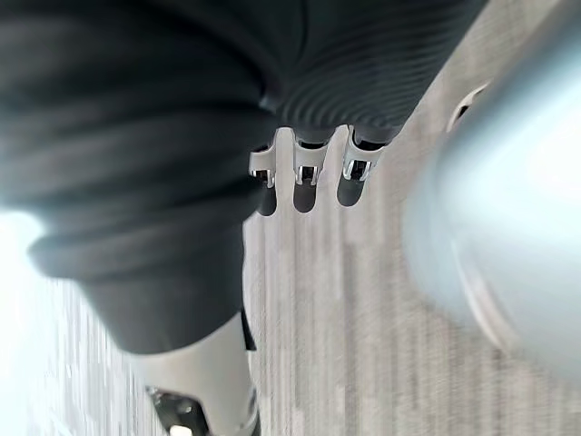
Estimate depth: point (15, 183). I need it in cm. Answer in a sentence. Answer: Point (15, 183) lies at roughly 4.4 centimetres from the camera.
what is distance of point (331, 282) to the camera
I need it in cm. Answer in a sentence. Answer: From where the picture was taken, point (331, 282) is about 69.8 centimetres away.
Not the pixel distance, the real one: how far is point (35, 146) from point (15, 183)? I need it in cm. Answer in a sentence. Answer: distance from point (35, 146) to point (15, 183) is roughly 0.8 centimetres
Quick one: depth of point (148, 173)? I need it in cm. Answer in a sentence. Answer: The estimated depth of point (148, 173) from the camera is 4.8 centimetres.
Is the separation between point (35, 146) and the camera under 3.2 centimetres? Return a boolean. Answer: False
